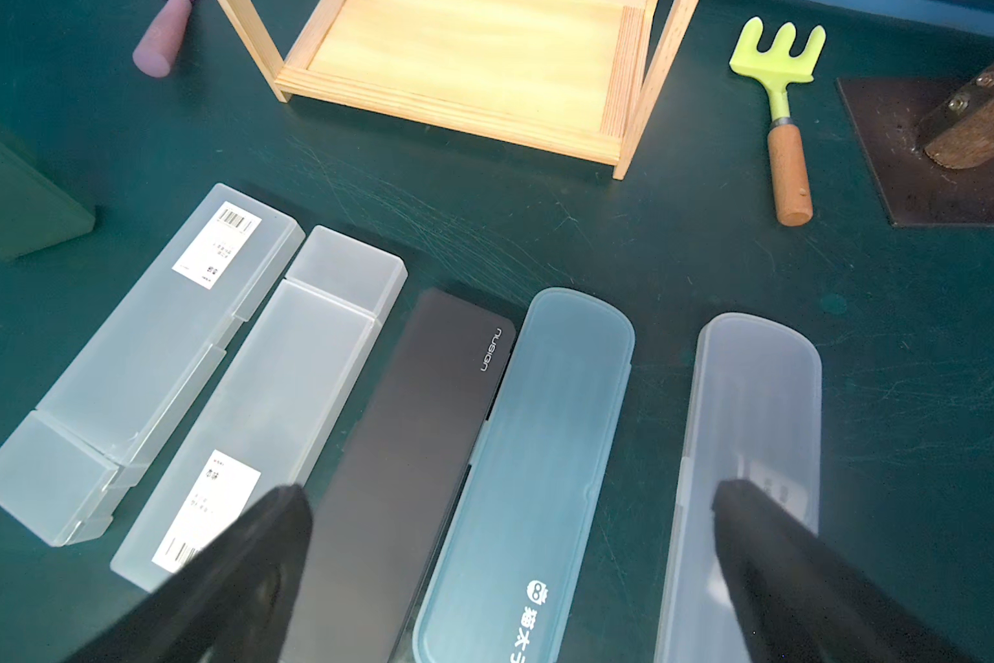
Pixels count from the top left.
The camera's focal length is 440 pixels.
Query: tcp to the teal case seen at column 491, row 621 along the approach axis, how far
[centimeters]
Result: 6.9 centimeters
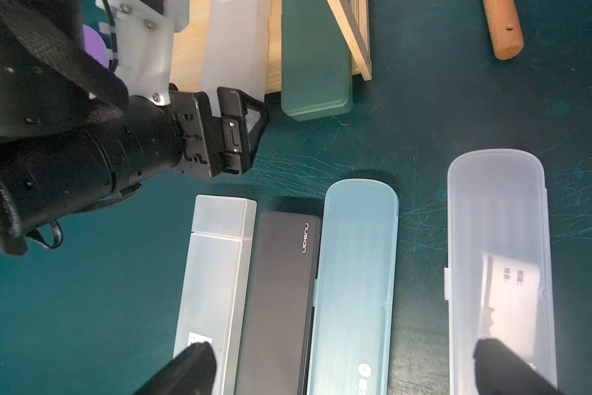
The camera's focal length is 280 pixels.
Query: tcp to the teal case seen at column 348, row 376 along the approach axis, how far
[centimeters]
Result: 10.3 centimeters
